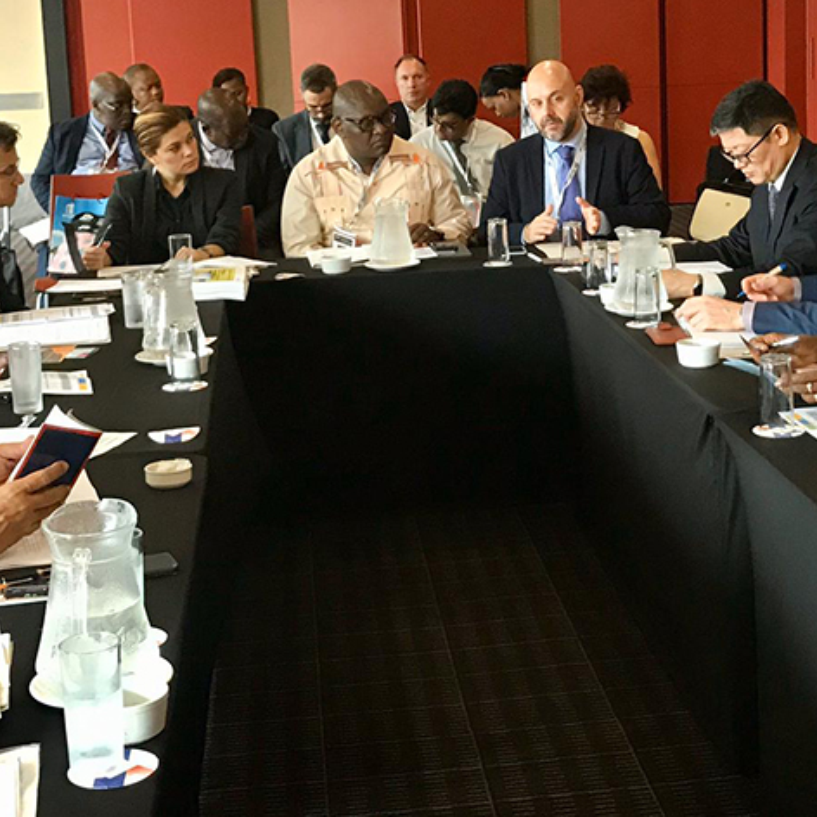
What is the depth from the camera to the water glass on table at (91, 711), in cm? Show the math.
Opposite edges: (81, 634), (93, 788)
Physical size across the line of sight ≈ 16.5 cm
Size in the image = √((93 - 81)² + (788 - 634)²) = 154 px
Focal length ≈ 1540 px
Distance = focal length × physical size / size in the image = 1540 × 16.5 / 154 = 165.0 cm
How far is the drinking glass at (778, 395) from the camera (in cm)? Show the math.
Opposite edges: (778, 352), (778, 438)
Physical size across the line of sight ≈ 16.3 cm
Size in the image = 438 - 352 = 86 px
Distance = focal length × physical size / size in the image = 1540 × 16.3 / 86 = 291.9 cm
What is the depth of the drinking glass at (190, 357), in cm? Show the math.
Opposite edges: (193, 324), (185, 391)
Physical size across the line of sight ≈ 15.9 cm
Size in the image = √((193 - 185)² + (391 - 324)²) = 67 px
Distance = focal length × physical size / size in the image = 1540 × 15.9 / 67 = 365.5 cm
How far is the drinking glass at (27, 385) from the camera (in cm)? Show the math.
Opposite edges: (25, 341), (26, 420)
Physical size across the line of sight ≈ 16.9 cm
Size in the image = √((26 - 25)² + (420 - 341)²) = 79 px
Distance = focal length × physical size / size in the image = 1540 × 16.9 / 79 = 329.4 cm
